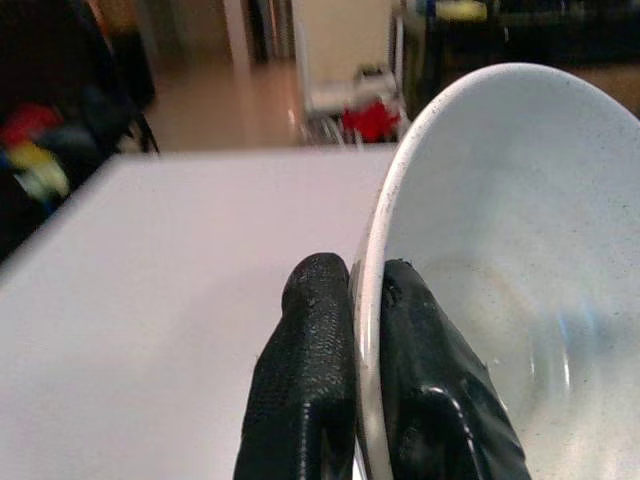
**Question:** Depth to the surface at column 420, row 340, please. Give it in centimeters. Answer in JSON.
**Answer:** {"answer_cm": 6.2}

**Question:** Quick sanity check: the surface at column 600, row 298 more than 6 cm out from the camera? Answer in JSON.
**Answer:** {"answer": true}

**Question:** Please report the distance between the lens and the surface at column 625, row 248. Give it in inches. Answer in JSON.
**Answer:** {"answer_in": 5.5}

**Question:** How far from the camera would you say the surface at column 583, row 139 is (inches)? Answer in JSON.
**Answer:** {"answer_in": 4.9}

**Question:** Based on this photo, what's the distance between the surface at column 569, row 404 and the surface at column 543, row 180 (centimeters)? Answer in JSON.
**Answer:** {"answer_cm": 7.9}

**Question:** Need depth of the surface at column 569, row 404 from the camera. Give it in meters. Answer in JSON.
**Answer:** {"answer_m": 0.142}

